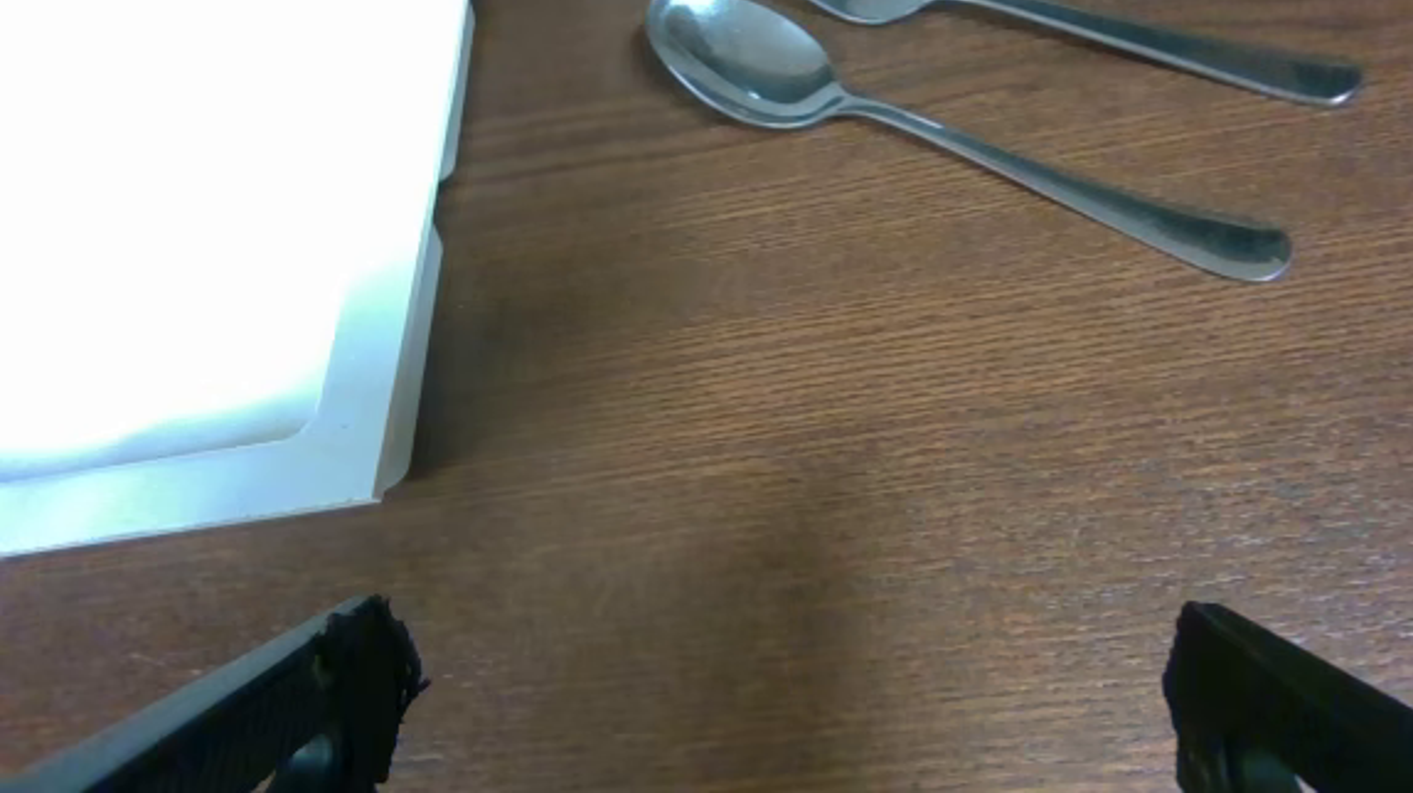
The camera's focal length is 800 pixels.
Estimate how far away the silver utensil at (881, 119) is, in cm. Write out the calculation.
Actual span ~ 19.5 cm
Opposite edges: (647, 18), (1252, 280)
Span in the image = sqrt((1252 - 647)**2 + (280 - 18)**2) = 659 px
Depth = focal length * actual span / span in the image = 800 * 19.5 / 659 = 23.7 cm
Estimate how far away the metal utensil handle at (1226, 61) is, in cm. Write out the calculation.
Actual span ~ 10.3 cm
Opposite edges: (1007, 14), (1354, 89)
Span in the image = sqrt((1354 - 1007)**2 + (89 - 14)**2) = 355 px
Depth = focal length * actual span / span in the image = 800 * 10.3 / 355 = 23.2 cm
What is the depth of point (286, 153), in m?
0.294
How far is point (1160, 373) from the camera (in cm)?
19.8
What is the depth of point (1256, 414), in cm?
18.9
